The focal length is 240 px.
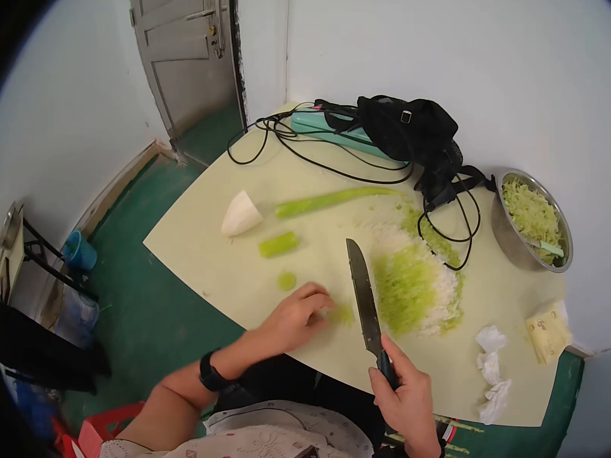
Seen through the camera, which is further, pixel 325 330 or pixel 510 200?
pixel 510 200

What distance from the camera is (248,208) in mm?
392

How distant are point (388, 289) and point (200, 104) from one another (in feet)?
3.583

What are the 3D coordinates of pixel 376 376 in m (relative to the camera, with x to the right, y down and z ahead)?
(0.077, 0.171, 0.223)

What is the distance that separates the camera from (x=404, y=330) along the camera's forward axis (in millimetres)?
328

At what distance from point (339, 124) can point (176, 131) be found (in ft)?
4.155

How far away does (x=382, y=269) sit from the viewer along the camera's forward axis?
1.236ft

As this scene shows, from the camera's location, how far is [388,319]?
340 millimetres

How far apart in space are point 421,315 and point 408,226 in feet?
0.586

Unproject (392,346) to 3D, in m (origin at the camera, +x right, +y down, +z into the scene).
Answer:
(0.096, 0.135, 0.230)

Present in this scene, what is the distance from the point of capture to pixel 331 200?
0.456 meters

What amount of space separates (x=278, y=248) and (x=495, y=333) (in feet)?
1.413

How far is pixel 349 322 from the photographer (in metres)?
0.344

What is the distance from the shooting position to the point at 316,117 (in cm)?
53.8

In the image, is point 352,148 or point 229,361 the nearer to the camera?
point 229,361

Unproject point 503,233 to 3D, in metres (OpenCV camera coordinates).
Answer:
(0.413, 0.010, 0.365)

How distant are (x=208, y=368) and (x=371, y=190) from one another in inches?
17.65

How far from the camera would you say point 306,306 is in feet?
0.960

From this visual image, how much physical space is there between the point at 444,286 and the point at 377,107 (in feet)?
1.044

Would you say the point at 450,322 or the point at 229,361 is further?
the point at 450,322

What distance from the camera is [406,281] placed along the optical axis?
34.3cm
